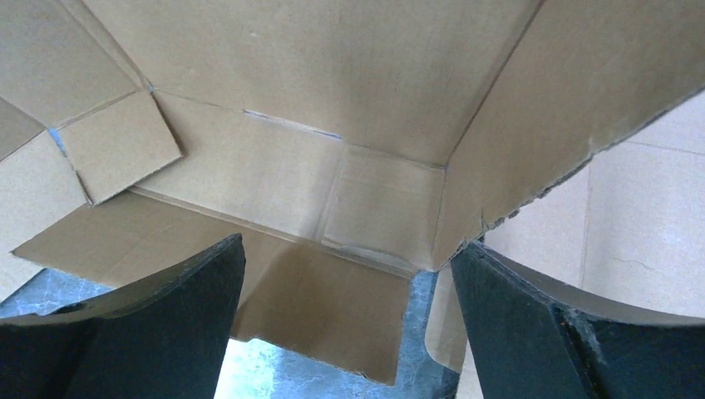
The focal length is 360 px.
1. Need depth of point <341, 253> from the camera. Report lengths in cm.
I'd say 17.4 cm.
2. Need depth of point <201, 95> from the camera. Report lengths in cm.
I'd say 19.4 cm.
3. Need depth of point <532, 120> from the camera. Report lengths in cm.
I'd say 9.2 cm.
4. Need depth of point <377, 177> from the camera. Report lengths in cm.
I'd say 18.2 cm.
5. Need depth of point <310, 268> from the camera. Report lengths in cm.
I'd say 16.7 cm.
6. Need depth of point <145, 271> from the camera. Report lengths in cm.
I'd say 15.8 cm.
